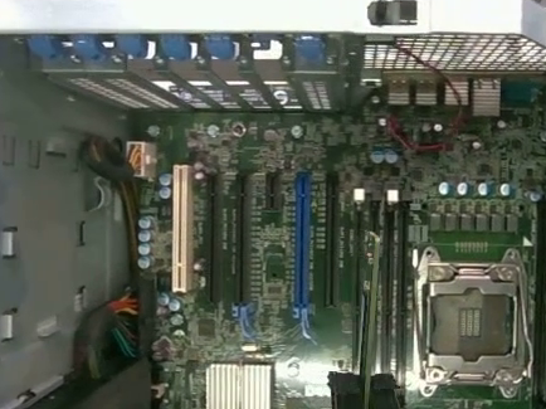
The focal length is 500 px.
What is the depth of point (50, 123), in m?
0.257
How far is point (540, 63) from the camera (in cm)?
28.5
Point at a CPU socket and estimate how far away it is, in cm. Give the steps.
Pixel: (472, 331)
Edge pixels: (472, 384), (475, 264)
Apparent span = sqrt((475 - 472)^2 + (384 - 264)^2) = 120 px
True span ≈ 8.3 cm
Distance = focal length * true span / apparent span = 500 * 8.3 / 120 = 34.6 cm
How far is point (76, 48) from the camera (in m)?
0.227
